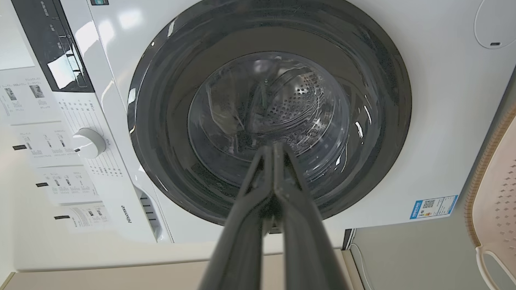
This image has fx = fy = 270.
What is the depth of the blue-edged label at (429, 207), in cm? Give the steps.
Real size: about 10.1 cm
Opposite edges: (412, 210), (454, 204)
Apparent size = sqrt((454 - 412)^2 + (210 - 204)^2) = 42 px
Depth = focal length * real size / apparent size = 270 * 10.1 / 42 = 64.9 cm
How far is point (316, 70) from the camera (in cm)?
44.8
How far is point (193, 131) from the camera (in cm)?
48.6
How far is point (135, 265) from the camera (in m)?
1.154
